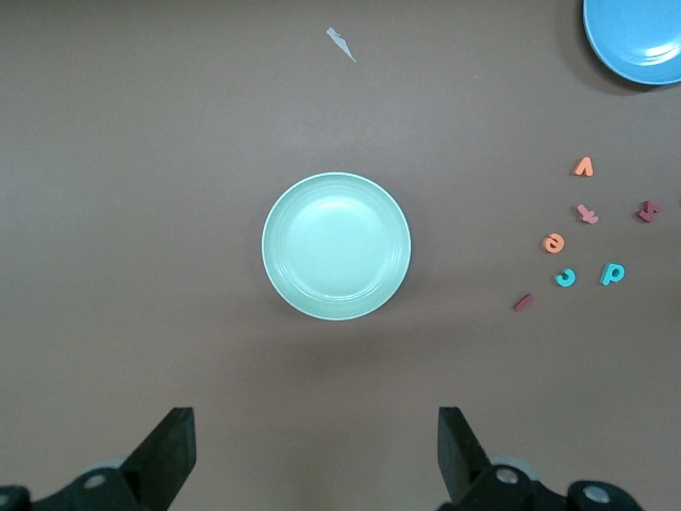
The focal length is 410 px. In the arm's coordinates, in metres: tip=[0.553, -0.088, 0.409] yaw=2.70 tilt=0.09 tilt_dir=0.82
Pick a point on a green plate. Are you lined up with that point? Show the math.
Green plate: at (337, 246)
Where the gripper would land: (344, 254)
Gap right in the picture: about -0.008 m
Gap up in the picture: about 0.010 m
Picture right, in the arm's axes = (cos(yaw), sin(yaw)) = (cos(2.70), sin(2.70)) = (-0.904, 0.427)
Picture up, in the arm's axes = (-sin(yaw), cos(yaw)) = (-0.427, -0.904)
Move = gap right * picture right + gap up * picture up = -0.008 * (-0.904, 0.427) + 0.010 * (-0.427, -0.904) = (0.003, -0.012) m
Goal = tip + move = (0.553, -0.088) + (0.003, -0.012) = (0.556, -0.100) m
Length of the move = sqrt(0.003^2 + (-0.012)^2) = 0.012 m
Lined up (within 0.02 m)? 0.012 < 0.02, so yes
